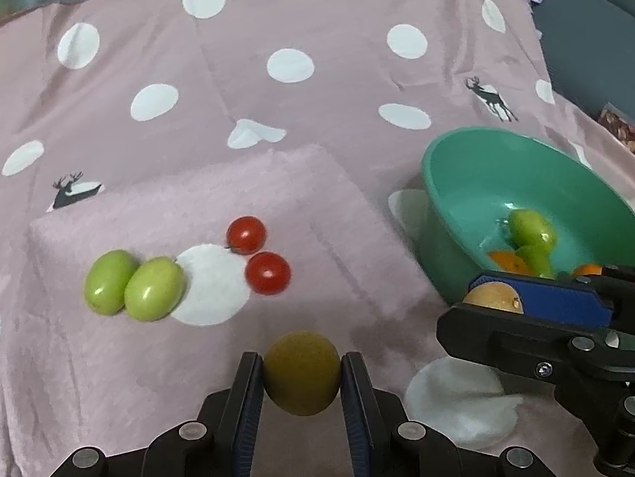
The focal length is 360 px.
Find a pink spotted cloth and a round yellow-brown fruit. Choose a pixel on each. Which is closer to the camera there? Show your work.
Pink spotted cloth: pixel (248, 44), depth ≈ 45.9 cm
Round yellow-brown fruit: pixel (302, 373), depth ≈ 10.9 cm
Comparison: 10.9 < 45.9
Answer: round yellow-brown fruit
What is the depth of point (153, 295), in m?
0.215
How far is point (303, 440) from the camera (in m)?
0.185
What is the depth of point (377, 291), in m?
0.226
